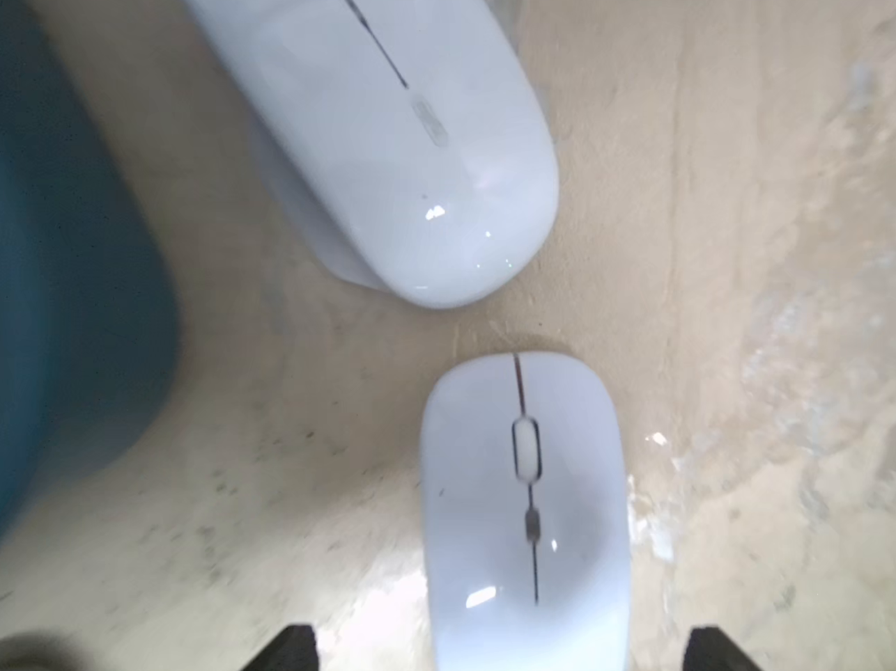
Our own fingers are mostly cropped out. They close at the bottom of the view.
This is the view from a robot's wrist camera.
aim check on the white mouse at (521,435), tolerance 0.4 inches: No
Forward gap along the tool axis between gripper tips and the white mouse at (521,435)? 1.7 inches
